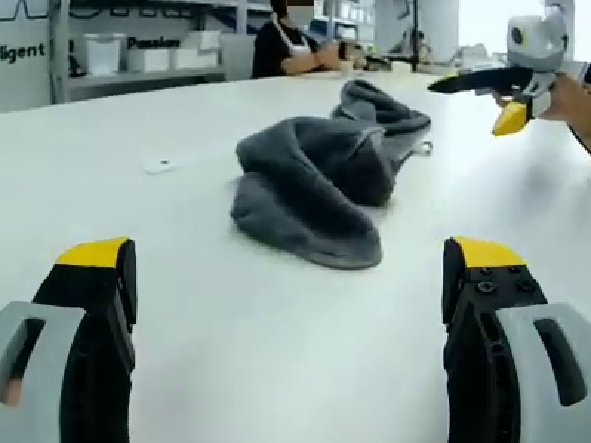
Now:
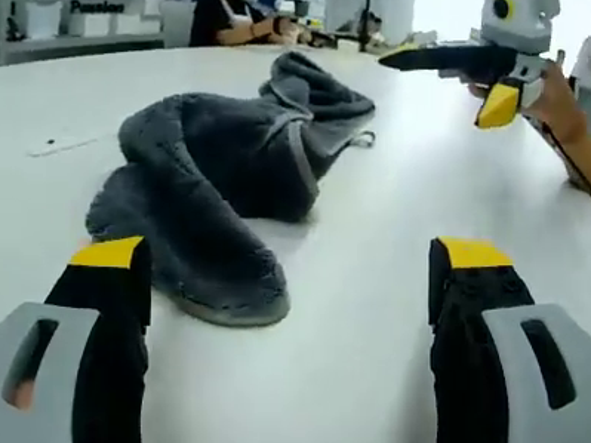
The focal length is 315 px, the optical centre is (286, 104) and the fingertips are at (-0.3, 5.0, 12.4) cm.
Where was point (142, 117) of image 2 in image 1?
[263, 136]
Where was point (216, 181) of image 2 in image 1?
[327, 175]
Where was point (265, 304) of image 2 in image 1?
[367, 252]
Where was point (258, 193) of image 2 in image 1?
[353, 184]
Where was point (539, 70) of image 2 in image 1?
[549, 84]
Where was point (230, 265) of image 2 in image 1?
[341, 229]
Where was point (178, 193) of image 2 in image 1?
[302, 184]
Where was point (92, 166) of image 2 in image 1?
[214, 178]
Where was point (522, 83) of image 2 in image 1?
[530, 98]
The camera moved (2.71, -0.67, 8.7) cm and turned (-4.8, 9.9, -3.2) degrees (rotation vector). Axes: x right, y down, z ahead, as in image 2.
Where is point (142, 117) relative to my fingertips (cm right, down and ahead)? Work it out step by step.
Match in image 1: (263, 136)
Lens distortion: too large to triangulate
Estimated depth: about 20.1 cm
Right of the camera: about -9.9 cm
Down from the camera: about 0.9 cm
Offset = (right, down, depth) - fingertips = (-9.9, 0.9, 20.1) - (-0.3, 5.0, 12.4) = (-9.6, -4.1, 7.7) cm
If I closed now, would that point be between the fingertips? no
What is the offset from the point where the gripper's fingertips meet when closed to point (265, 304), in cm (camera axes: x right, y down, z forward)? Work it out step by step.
Match in image 1: (367, 252)
Lens distortion: too large to triangulate
Estimated depth: about 13.3 cm
Right of the camera: about -1.0 cm
Down from the camera: about 9.9 cm
Offset = (right, down, depth) - fingertips = (-1.0, 9.9, 13.3) - (-0.3, 5.0, 12.4) = (-0.7, 4.9, 0.9) cm
If I closed now, would that point be between the fingertips? no
